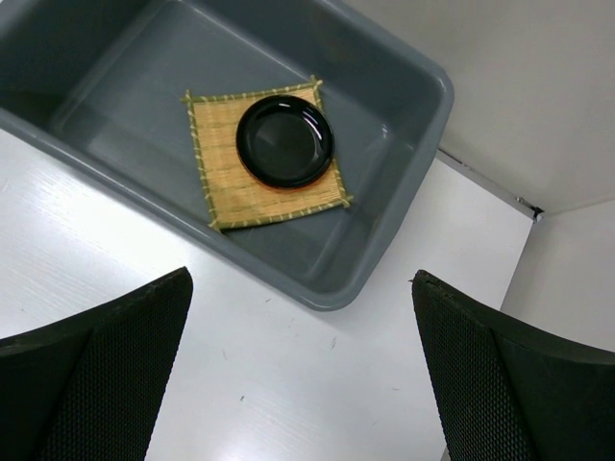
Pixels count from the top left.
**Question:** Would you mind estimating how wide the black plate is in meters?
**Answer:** 0.148 m

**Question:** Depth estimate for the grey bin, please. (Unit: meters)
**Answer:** 0.559 m

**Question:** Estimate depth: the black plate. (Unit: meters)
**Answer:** 0.594 m

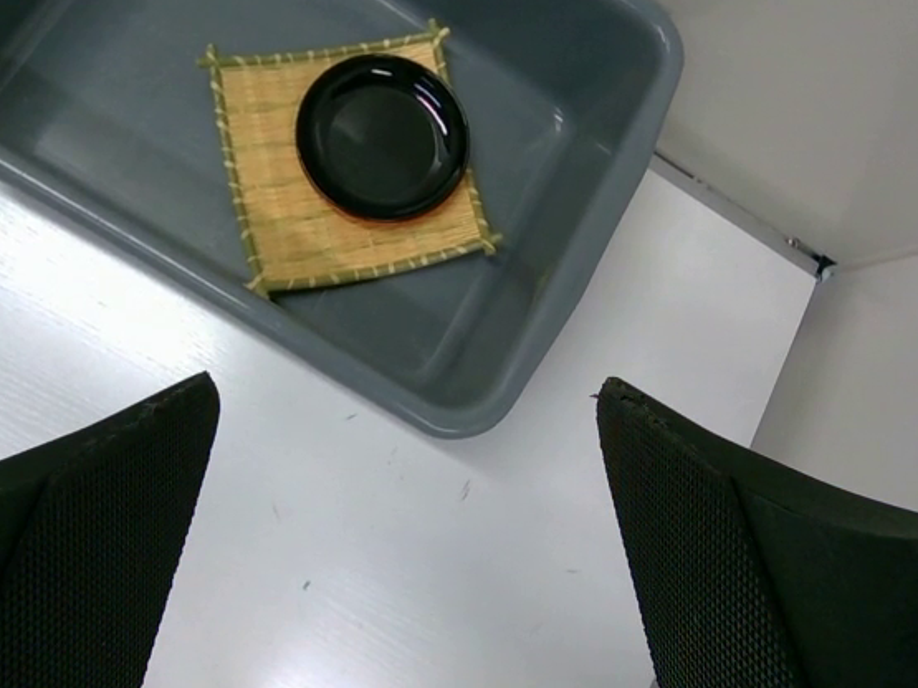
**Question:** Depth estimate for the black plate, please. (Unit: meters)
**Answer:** 0.579 m

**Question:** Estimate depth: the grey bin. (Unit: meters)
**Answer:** 0.545 m

